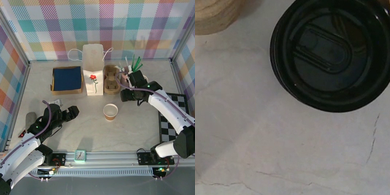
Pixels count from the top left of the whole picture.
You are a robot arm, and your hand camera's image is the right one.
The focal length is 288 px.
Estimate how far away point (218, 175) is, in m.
0.26
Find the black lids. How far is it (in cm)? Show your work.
Position in the image: (334, 47)
Edges: (287, 8), (384, 89)
Span in the image = sqrt((384 - 287)**2 + (89 - 8)**2) = 126 px
True span ~ 9.1 cm
Distance = focal length * true span / span in the image = 288 * 9.1 / 126 = 20.8 cm
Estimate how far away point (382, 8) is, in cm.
20.7
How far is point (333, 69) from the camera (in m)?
0.23
